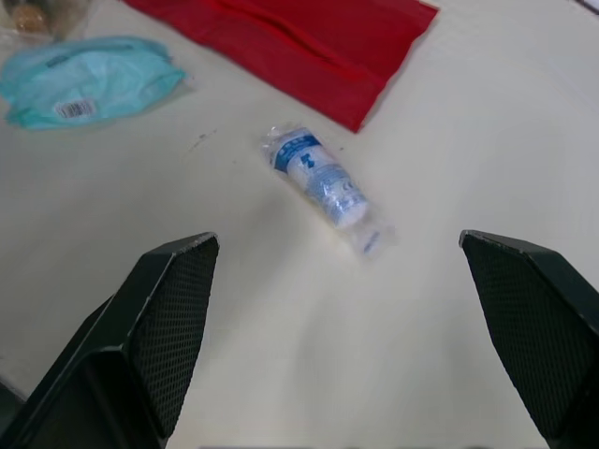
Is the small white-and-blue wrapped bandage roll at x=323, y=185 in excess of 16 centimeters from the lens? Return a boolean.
True
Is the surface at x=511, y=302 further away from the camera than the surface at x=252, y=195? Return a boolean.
False
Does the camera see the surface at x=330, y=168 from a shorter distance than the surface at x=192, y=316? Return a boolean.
False
